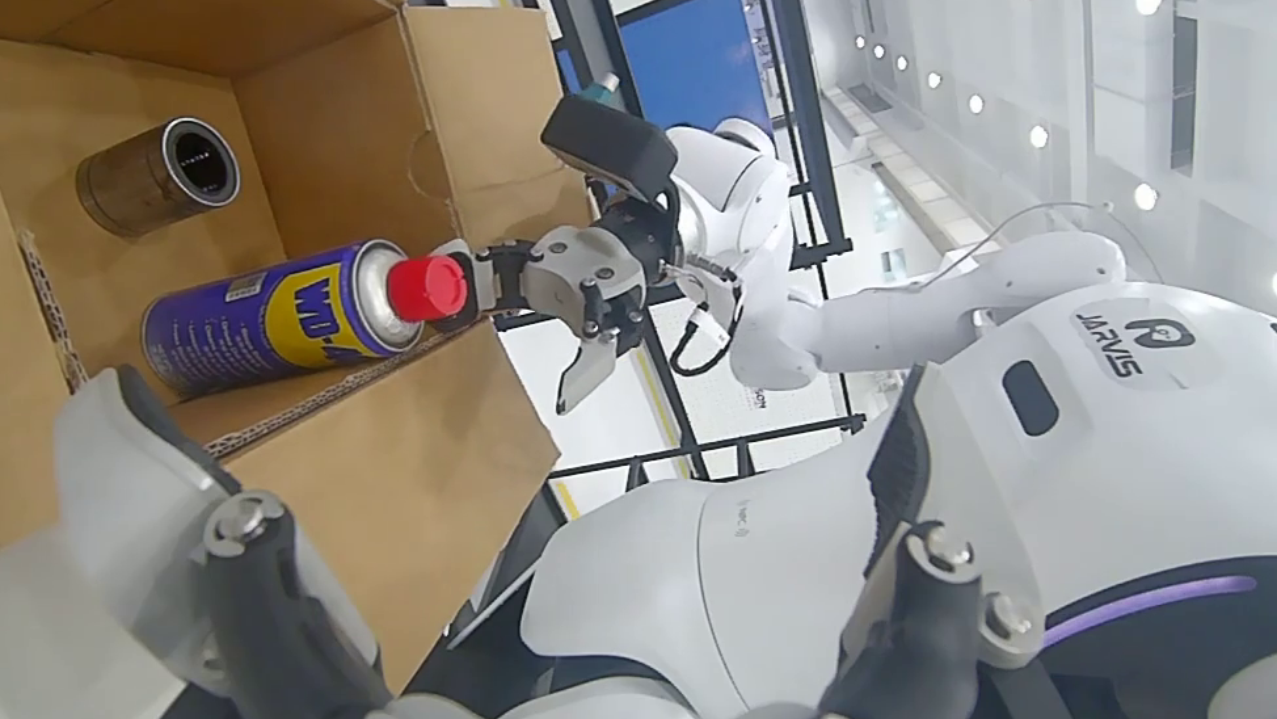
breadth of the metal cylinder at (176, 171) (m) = 0.050
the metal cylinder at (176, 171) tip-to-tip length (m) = 0.085
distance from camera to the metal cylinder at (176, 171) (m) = 0.327
